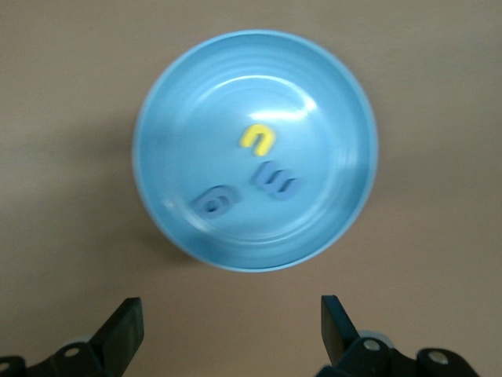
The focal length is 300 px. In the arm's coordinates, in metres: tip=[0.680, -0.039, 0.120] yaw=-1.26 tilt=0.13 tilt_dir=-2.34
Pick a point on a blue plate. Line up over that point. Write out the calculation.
Blue plate: pixel (255, 147)
Going straight down, the gripper lands at: (231, 225)
Error right in the picture: about 0.023 m
Error up in the picture: about 0.071 m
Picture right, in the arm's axes = (cos(yaw), sin(yaw)) = (cos(-1.26), sin(-1.26)) = (0.306, -0.952)
Picture up, in the arm's axes = (-sin(yaw), cos(yaw)) = (0.952, 0.306)
Move = error right * picture right + error up * picture up = 0.023 * (0.306, -0.952) + 0.071 * (0.952, 0.306) = (0.075, 0.000) m
Goal = tip + move = (0.680, -0.039) + (0.075, 0.000) = (0.755, -0.039) m
Length of the move = sqrt(0.075^2 + 0.000^2) = 0.075 m
Lined up before the move (within 0.02 m)? 0.075 >= 0.02, so no
